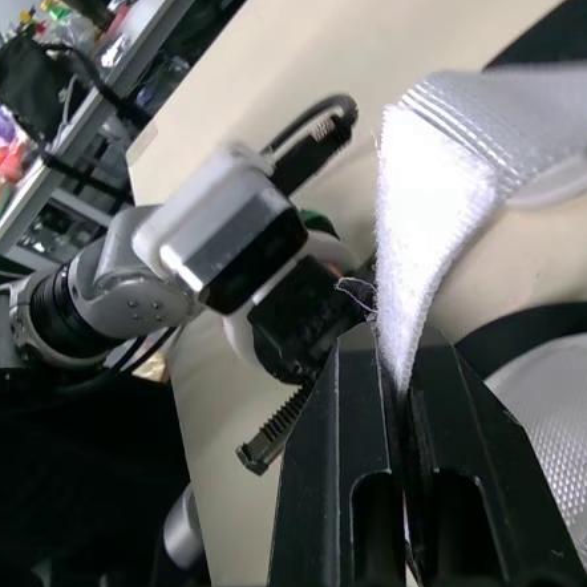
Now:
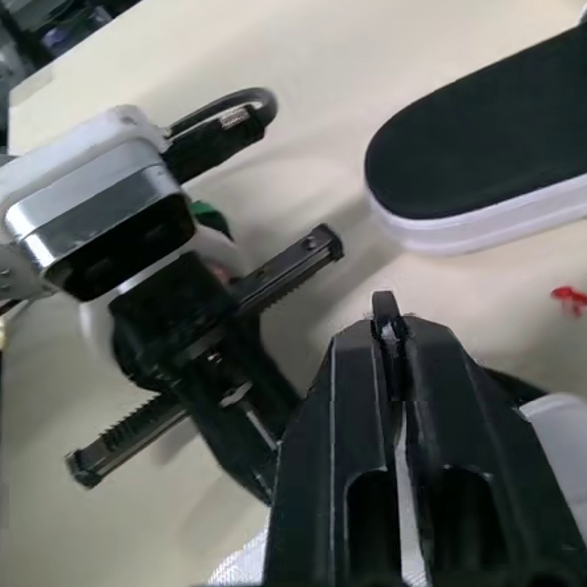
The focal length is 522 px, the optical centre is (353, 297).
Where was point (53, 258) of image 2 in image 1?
[202, 283]
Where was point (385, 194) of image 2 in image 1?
hidden
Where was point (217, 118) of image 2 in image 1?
[308, 133]
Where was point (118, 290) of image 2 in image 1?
[252, 301]
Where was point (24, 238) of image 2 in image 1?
[177, 271]
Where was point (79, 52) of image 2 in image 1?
[172, 103]
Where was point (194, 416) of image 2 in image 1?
hidden
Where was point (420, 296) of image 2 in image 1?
[533, 250]
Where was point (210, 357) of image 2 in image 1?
hidden
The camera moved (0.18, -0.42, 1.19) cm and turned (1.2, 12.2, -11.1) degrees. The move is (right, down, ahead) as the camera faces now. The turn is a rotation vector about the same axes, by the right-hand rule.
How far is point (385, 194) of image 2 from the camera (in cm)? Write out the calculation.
Same point in image 1: hidden, so can't triangulate
Estimated depth ≈ 21.0 cm
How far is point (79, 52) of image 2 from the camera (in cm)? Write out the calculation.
Same point in image 1: (172, 103)
Lens distortion: small
With the camera's turn undone = (172, 103) rotated by (-1.2, -12.2, 11.1) degrees = (84, 52)
Parallax in x = 84 - 79 = 5 px, too small to triangulate
Estimated depth ≈ 54.6 cm
